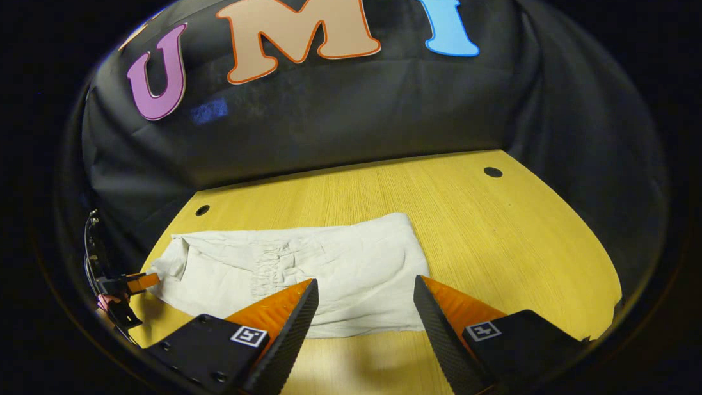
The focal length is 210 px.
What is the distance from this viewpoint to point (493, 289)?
0.218m

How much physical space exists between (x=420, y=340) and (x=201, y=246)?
17.63 inches

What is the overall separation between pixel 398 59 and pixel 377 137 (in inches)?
9.77

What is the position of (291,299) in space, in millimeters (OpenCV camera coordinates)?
(-40, 77, 116)

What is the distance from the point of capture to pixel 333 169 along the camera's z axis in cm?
57.1

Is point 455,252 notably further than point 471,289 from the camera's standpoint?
Yes

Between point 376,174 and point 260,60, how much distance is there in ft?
1.448

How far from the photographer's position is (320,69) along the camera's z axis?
382 mm

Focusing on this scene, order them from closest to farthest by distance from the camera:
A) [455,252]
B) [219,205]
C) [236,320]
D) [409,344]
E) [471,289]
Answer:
[236,320], [409,344], [471,289], [455,252], [219,205]

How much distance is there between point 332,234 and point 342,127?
30.7cm

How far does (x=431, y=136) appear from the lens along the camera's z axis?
0.518 metres

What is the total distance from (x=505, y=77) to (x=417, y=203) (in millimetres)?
523

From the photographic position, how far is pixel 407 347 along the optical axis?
0.176 meters

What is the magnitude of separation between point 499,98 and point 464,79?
0.462 feet

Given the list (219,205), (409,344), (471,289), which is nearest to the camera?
(409,344)

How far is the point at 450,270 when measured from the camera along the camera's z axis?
0.874 feet

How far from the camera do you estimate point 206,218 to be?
437mm

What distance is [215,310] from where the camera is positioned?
0.727 ft

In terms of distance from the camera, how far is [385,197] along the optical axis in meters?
0.437

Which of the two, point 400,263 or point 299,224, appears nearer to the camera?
point 400,263

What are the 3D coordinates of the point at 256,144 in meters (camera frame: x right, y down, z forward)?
(-0.252, -0.159, 0.487)

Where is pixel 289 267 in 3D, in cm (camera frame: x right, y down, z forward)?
(-9.9, 12.7, 29.8)

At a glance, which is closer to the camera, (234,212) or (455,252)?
(455,252)
